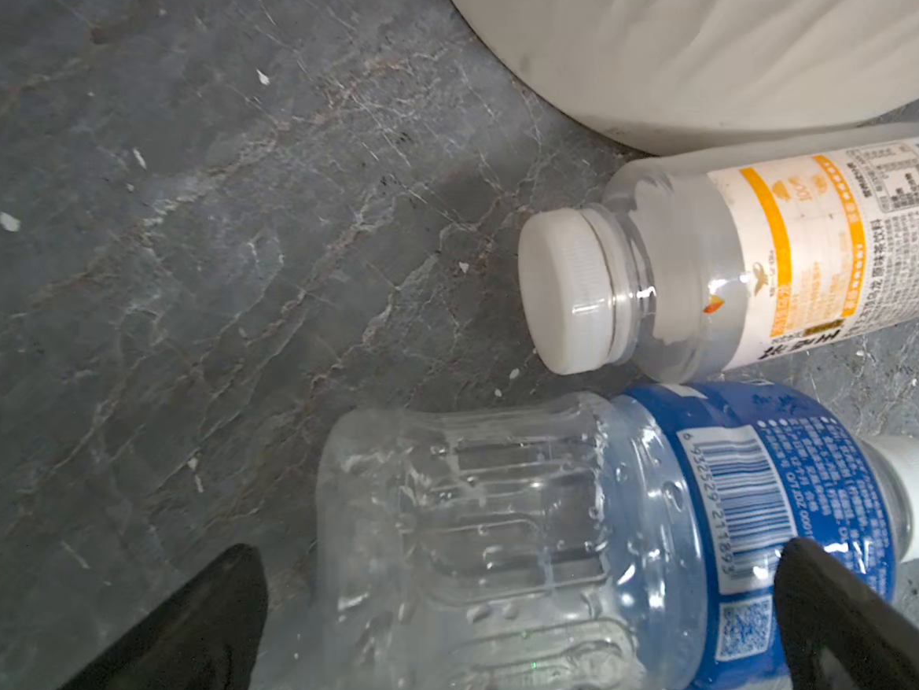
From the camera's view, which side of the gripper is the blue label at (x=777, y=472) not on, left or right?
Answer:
Left.
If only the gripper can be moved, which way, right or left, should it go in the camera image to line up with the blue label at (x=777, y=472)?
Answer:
Right.
